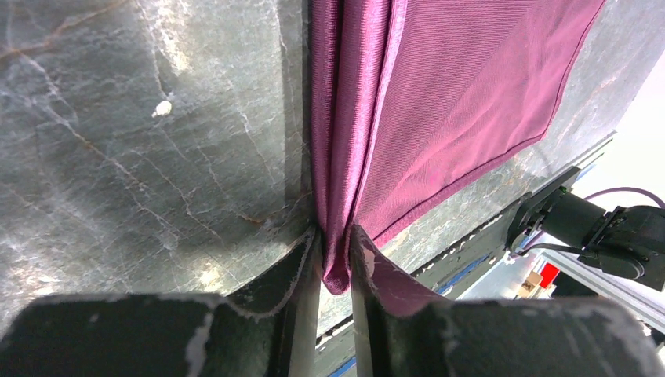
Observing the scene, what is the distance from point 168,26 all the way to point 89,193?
0.044 metres

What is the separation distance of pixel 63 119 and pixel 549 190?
1.622 ft

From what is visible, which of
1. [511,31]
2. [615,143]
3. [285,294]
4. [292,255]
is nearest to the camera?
[285,294]

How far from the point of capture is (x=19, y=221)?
75 mm

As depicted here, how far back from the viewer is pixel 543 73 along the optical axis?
0.750 ft

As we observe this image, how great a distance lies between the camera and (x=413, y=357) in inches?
1.64

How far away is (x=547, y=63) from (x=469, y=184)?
0.095 m

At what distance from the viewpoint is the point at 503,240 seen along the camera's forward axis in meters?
0.420

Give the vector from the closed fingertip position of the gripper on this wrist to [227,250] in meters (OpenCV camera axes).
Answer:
(-0.038, 0.003, -0.028)

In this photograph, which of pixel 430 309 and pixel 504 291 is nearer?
pixel 430 309

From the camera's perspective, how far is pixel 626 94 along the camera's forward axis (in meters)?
0.495

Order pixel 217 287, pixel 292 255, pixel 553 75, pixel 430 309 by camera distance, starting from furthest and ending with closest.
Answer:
1. pixel 553 75
2. pixel 217 287
3. pixel 292 255
4. pixel 430 309

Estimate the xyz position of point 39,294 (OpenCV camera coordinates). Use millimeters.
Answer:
(-76, 27, 86)

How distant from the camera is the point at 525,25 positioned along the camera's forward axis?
0.588 feet

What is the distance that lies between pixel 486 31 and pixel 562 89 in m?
0.152

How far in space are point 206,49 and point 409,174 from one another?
12.0cm

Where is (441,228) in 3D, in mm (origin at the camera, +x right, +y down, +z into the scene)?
(79, 29, 257)

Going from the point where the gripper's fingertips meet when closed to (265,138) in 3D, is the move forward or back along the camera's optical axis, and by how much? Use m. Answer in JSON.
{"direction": "back", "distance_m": 0.042}

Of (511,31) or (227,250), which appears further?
(511,31)

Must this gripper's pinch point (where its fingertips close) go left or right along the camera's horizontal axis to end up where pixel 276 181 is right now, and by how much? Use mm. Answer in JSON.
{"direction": "left", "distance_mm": 20}

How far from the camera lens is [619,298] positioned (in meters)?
0.667

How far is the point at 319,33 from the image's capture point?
0.320 ft

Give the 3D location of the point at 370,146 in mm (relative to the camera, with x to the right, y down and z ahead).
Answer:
(12, -16, 129)

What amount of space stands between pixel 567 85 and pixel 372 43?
0.853ft

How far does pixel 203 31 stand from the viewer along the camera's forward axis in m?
0.080

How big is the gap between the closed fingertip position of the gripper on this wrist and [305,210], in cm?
1.9

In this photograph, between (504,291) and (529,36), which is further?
(504,291)
